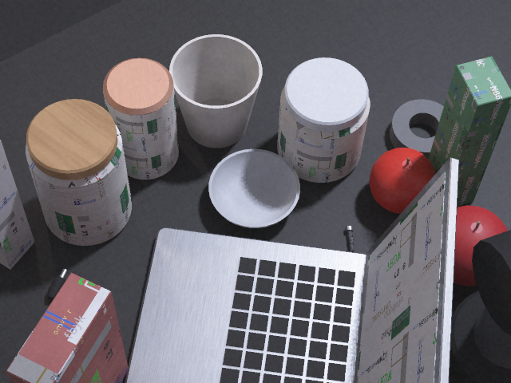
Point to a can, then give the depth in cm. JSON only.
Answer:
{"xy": [144, 116], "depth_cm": 97.3}

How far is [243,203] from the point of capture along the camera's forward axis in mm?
1056

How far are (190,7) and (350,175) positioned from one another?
27.9 cm

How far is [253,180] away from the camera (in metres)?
1.070

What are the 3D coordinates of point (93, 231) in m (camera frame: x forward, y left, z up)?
(1.005, 0.154, -0.038)

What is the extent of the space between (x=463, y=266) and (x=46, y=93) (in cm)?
47.4

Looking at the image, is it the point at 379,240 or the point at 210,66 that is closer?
the point at 379,240

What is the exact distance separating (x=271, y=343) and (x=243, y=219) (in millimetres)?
138

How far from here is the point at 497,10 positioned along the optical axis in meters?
1.199

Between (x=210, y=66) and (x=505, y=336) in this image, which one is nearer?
(x=505, y=336)

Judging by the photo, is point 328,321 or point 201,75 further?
point 201,75

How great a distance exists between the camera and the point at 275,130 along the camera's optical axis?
1107mm

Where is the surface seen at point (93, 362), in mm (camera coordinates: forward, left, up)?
(857, 132, -139)

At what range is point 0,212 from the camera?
94.2 centimetres

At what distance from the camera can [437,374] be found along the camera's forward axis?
2.520 feet

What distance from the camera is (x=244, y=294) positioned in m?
0.995

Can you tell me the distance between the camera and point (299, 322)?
0.981 metres

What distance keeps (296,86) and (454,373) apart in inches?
11.97

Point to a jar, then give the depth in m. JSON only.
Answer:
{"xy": [79, 171], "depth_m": 0.920}
